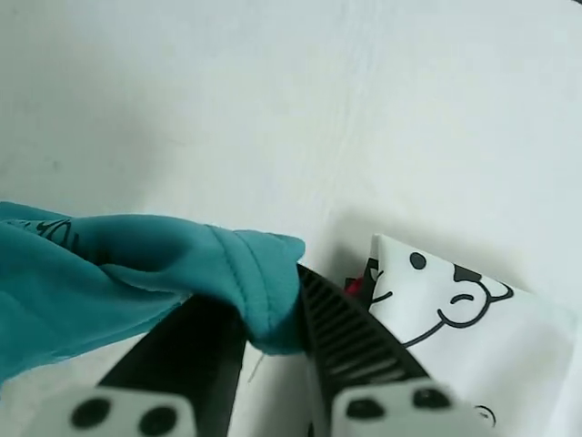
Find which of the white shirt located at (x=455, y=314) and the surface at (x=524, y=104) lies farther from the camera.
surface at (x=524, y=104)
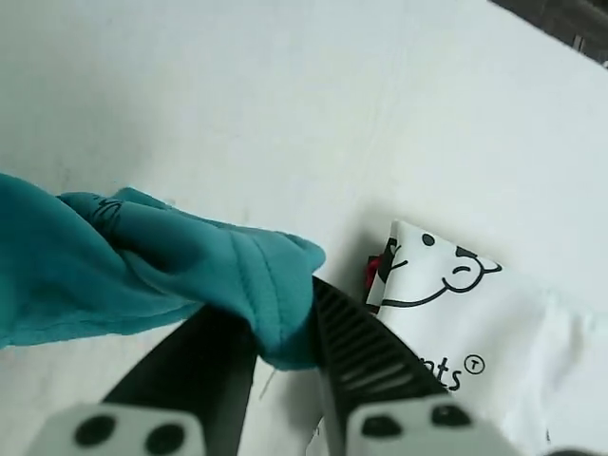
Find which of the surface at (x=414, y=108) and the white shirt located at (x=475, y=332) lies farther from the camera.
surface at (x=414, y=108)
